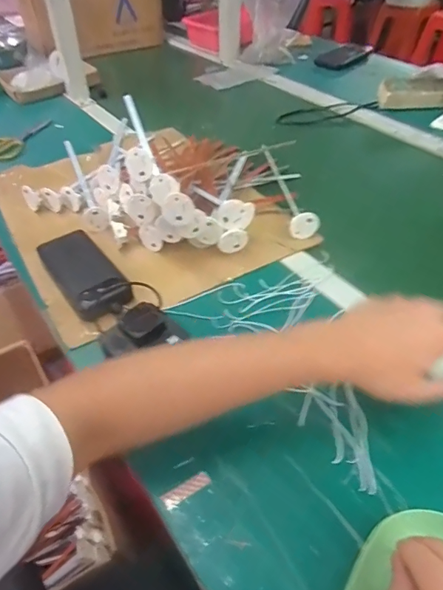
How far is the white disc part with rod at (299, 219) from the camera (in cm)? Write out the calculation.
Opposite edges: (266, 146), (298, 239)
Actual size ≈ 15.6 cm
Size in the image = √((298 − 266)² + (239 − 146)²) = 98 px
Focal length ≈ 410 px
Depth = focal length × actual size ÷ size in the image = 410 × 15.6 ÷ 98 = 65.3 cm
